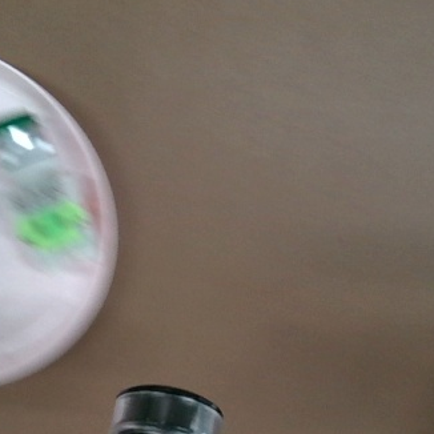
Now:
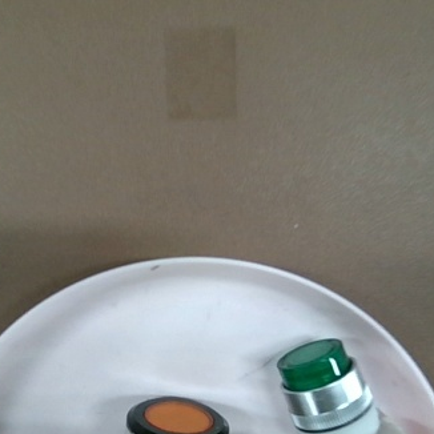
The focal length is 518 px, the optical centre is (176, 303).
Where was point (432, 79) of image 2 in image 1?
out of view
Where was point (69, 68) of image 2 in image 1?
out of view
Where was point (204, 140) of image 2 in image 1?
out of view
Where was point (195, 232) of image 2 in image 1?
out of view
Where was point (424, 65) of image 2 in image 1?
out of view
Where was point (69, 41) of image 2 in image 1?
out of view
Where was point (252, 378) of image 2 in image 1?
out of view
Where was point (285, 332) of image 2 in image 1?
[1, 105]
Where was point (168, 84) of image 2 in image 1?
out of view
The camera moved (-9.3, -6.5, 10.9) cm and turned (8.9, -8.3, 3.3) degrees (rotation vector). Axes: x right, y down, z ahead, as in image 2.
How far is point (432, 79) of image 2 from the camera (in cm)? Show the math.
In image 1: out of view, so can't triangulate
Depth ≈ 17.2 cm
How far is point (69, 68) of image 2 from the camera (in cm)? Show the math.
In image 1: out of view, so can't triangulate
Depth ≈ 17.2 cm
